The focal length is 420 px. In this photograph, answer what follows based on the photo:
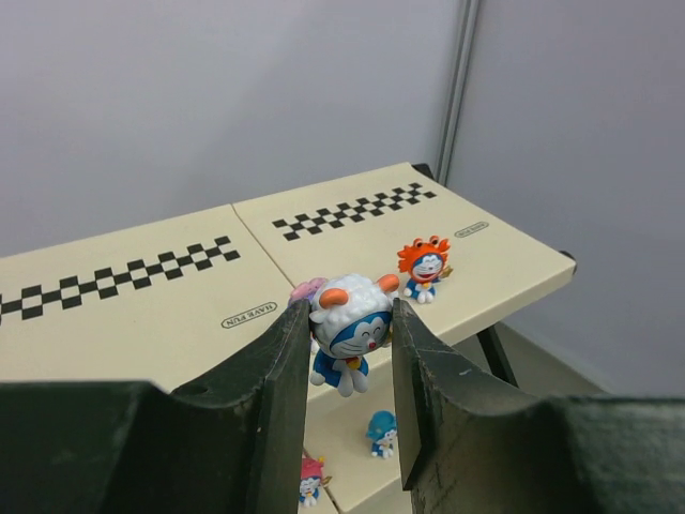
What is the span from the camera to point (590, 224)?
29.79 inches

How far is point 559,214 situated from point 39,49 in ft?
2.713

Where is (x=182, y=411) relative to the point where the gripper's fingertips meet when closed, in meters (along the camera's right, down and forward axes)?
(-0.014, -0.007, -0.116)

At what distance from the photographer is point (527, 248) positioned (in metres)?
0.382

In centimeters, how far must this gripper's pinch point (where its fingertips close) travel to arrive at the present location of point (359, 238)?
24.8

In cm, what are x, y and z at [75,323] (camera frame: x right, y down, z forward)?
(-19.1, 4.6, 29.0)

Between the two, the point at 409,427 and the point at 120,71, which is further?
the point at 120,71

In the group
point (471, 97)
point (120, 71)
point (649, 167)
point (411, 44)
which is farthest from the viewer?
point (471, 97)

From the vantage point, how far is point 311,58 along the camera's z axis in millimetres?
642

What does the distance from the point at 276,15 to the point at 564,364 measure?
0.811 metres

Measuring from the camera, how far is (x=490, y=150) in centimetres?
86.1

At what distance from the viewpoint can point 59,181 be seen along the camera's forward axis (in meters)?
0.506

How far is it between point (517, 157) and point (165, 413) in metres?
0.888

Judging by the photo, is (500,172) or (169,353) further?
(500,172)

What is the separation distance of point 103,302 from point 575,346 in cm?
86.9

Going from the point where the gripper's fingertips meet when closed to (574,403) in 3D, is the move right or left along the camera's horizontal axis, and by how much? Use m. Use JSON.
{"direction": "right", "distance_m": 0.017}

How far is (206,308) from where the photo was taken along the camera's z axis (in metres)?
0.309

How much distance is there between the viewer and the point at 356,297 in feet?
0.450

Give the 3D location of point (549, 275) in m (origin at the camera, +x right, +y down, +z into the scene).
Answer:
(0.170, 0.015, 0.350)

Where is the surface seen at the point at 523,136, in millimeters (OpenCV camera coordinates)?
(338, -232, 798)

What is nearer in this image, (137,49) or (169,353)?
(169,353)

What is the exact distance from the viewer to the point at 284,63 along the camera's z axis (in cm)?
61.7

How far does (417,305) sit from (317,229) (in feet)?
0.439

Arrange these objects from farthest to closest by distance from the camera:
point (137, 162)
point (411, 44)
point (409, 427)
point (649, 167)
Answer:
point (411, 44), point (649, 167), point (137, 162), point (409, 427)

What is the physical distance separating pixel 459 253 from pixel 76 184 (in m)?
0.472

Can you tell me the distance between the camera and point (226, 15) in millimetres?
540

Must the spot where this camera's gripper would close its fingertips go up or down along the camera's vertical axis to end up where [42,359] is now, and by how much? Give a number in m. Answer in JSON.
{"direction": "down", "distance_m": 0.046}
